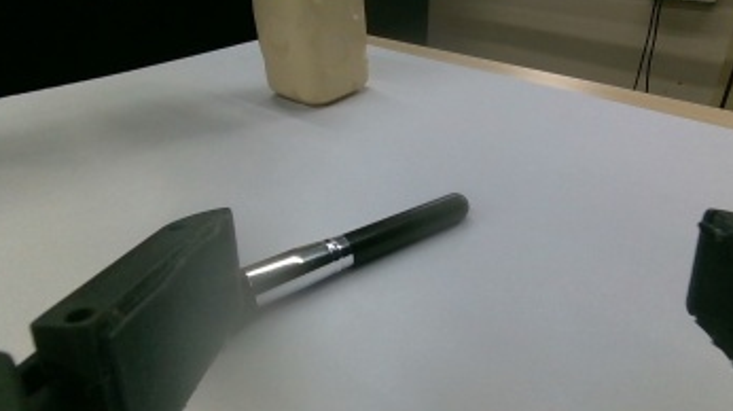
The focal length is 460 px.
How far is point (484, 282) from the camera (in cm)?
22.9
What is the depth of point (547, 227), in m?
0.265
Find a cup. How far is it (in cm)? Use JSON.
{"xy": [308, 7], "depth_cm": 38.1}
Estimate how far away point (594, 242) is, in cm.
25.3
